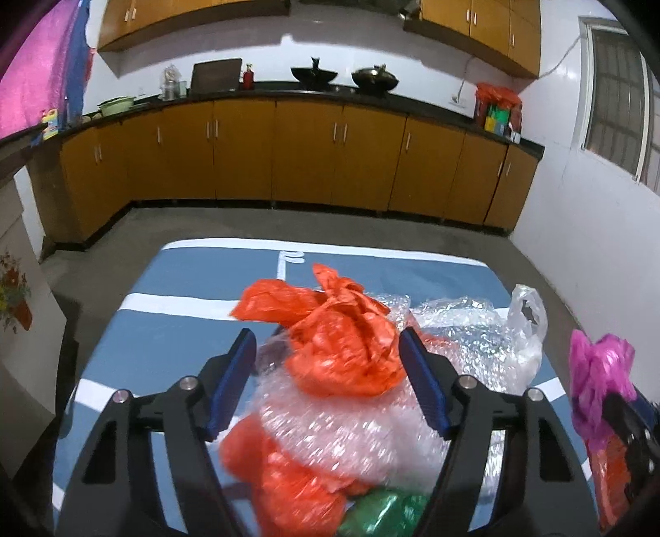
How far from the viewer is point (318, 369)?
0.134 meters

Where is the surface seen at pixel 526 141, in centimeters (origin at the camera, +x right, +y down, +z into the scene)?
(160.3, -104.2, 138.2)

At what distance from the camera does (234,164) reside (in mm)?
1368

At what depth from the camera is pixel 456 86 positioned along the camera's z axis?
147.5cm

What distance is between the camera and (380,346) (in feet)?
0.479

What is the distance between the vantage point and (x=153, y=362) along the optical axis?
18.6cm

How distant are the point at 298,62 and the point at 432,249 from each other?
164.0 centimetres

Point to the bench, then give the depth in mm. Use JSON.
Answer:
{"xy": [186, 331], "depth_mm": 223}

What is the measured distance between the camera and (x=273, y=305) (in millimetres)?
172

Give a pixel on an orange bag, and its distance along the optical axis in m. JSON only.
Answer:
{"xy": [342, 343], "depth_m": 0.147}

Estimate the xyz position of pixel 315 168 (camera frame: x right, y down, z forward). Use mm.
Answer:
(-79, -601, 1424)

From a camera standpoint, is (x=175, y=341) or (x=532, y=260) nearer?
(x=175, y=341)

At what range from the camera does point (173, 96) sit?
129.8cm

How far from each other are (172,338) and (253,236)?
1161 millimetres

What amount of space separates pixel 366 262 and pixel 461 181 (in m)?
1.514

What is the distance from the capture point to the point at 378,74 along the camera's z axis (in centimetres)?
116.8

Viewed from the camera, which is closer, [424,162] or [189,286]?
[189,286]

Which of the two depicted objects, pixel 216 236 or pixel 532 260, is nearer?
pixel 216 236

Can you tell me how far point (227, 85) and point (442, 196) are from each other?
1.768 metres
